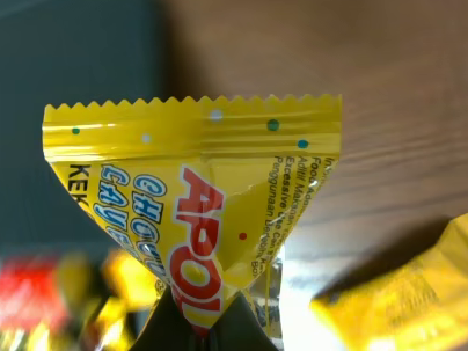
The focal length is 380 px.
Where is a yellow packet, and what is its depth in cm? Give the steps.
Position in the image: (194, 175)
Edges: (191, 99), (196, 329)
Size in the image = √((196 − 191)² + (329 − 99)²) = 230 px
Real size ≈ 4.2 cm
Depth = focal length × real size / size in the image = 380 × 4.2 / 230 = 6.9 cm
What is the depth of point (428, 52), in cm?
19.8
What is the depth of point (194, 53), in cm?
23.7
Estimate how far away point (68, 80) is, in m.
0.237
